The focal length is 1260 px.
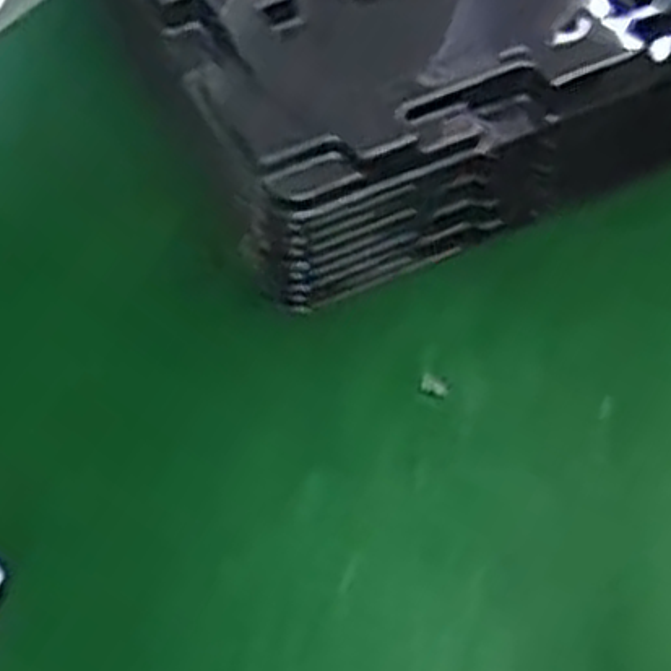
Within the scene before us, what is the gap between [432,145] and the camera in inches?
13.34

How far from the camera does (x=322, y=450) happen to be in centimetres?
34.4

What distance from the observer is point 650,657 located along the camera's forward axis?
1.021 ft

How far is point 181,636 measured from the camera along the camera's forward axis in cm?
31.8

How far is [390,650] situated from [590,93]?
0.160 m

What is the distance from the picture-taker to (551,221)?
1.253ft

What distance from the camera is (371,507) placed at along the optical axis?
1.086 ft

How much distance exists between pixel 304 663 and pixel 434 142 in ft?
0.457

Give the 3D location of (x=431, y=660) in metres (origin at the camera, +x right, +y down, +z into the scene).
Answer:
(0.023, 0.078, 0.309)

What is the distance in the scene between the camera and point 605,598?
0.319 m

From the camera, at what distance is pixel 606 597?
31.9cm

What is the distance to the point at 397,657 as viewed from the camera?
1.016ft

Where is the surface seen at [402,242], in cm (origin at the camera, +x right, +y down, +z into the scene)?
(1.9, -2.7, 36.9)

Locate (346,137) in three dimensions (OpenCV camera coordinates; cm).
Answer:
(0.3, -5.4, 34.0)
